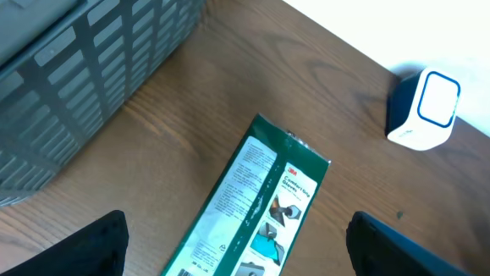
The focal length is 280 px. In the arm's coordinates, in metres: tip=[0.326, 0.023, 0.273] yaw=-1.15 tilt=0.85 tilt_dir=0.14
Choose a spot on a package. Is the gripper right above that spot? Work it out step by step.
Package: pixel (238, 241)
Going straight down, the gripper lands at: (165, 227)
Offset right in the picture ~ 0.092 m
Offset up in the picture ~ -0.016 m
Picture right, in the arm's axes = (cos(yaw), sin(yaw)) = (cos(-1.15), sin(-1.15)) = (0.408, -0.913)
Picture up, in the arm's axes = (-sin(yaw), cos(yaw)) = (0.913, 0.408)
Move = offset right * picture right + offset up * picture up = 0.092 * (0.408, -0.913) + (-0.016) * (0.913, 0.408) = (0.023, -0.091) m
New position = tip + move = (0.326, 0.023) + (0.023, -0.091) = (0.349, -0.068) m
Length of the move = sqrt(0.023**2 + (-0.091)**2) = 0.094 m
Lined up (within 0.02 m)? 0.094 >= 0.02, so no
